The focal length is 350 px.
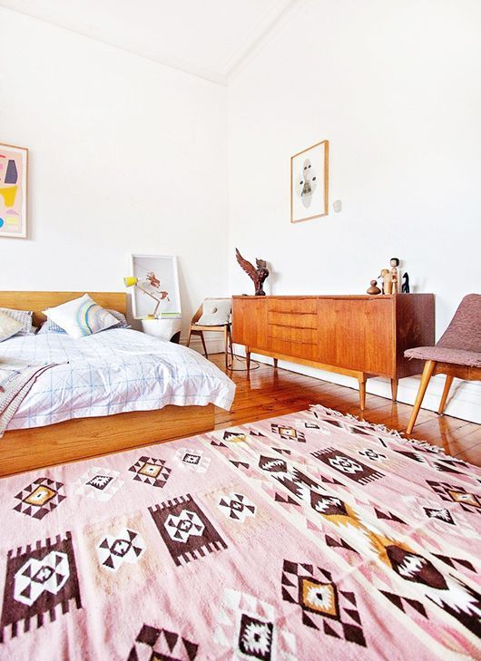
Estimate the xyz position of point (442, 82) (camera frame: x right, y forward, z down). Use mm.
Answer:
(1322, 2266, -1622)

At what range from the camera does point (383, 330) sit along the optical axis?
225 cm

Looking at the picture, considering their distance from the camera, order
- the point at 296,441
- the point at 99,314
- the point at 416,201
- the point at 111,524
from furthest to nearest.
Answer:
the point at 99,314
the point at 416,201
the point at 296,441
the point at 111,524

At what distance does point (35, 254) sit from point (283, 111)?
301 centimetres

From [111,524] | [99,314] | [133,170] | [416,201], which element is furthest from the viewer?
[133,170]

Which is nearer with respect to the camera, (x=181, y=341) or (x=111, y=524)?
(x=111, y=524)

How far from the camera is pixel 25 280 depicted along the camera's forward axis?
11.6 feet

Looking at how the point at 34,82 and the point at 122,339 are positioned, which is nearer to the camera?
the point at 122,339

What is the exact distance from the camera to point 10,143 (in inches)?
136

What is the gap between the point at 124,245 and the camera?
4074 mm

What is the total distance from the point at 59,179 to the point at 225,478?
3.65m

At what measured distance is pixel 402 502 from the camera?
1.31 metres

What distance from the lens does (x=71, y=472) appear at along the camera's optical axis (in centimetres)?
153

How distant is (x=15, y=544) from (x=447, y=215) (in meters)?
2.79

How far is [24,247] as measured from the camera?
3.53 metres

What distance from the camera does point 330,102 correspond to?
310 cm

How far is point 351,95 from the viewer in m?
2.90

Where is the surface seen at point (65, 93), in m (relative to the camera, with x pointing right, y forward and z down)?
(-1.86, 3.69, -2.53)

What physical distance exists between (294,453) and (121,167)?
378 cm

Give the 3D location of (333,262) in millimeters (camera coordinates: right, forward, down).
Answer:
(847, 3150, -620)

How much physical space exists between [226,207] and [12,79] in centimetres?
259

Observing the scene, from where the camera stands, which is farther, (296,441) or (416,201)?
(416,201)

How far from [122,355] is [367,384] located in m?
1.98
